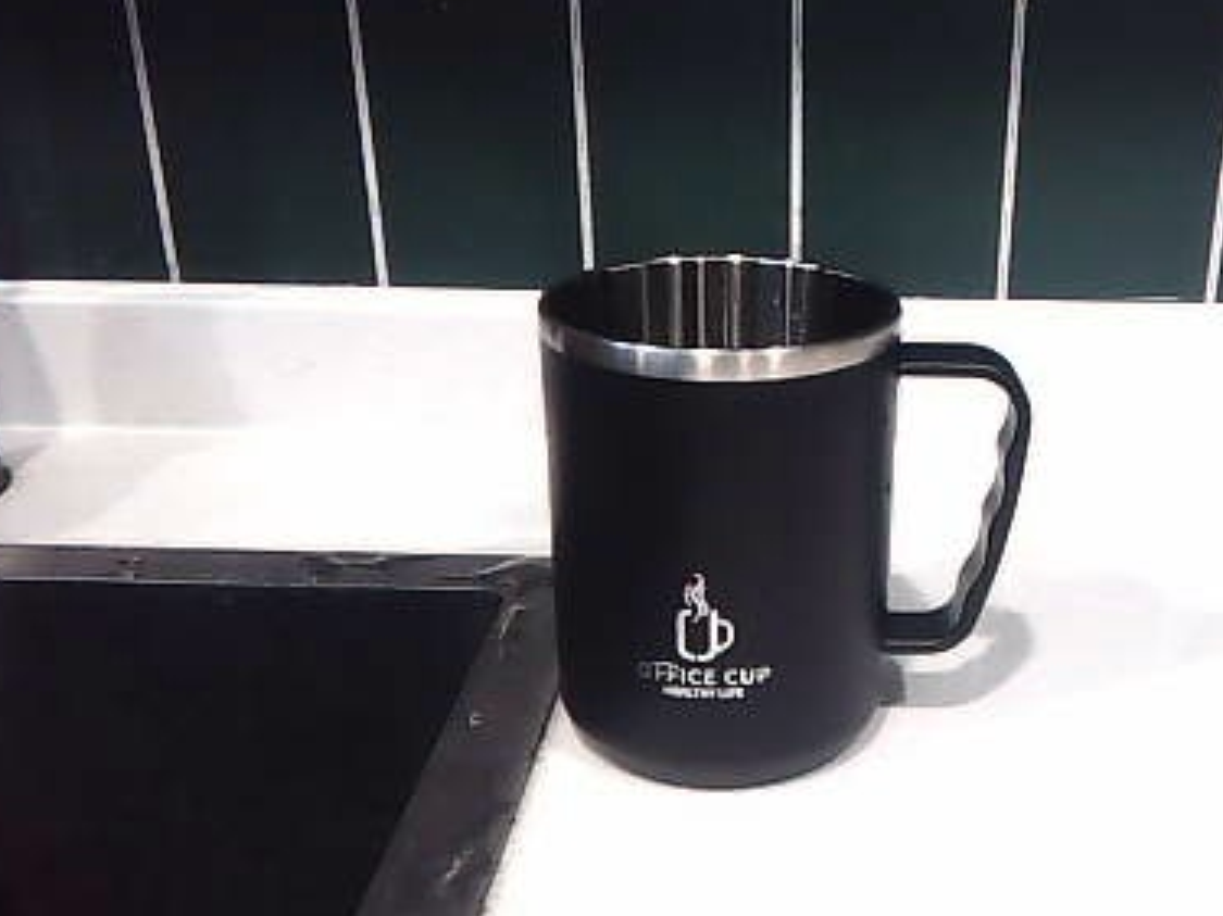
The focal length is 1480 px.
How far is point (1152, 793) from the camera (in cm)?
35.6
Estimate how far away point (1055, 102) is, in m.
0.53
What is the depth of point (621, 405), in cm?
31.8
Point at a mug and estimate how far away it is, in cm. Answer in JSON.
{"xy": [715, 386], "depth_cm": 30.9}
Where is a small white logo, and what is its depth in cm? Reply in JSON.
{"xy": [702, 630], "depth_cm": 33.3}
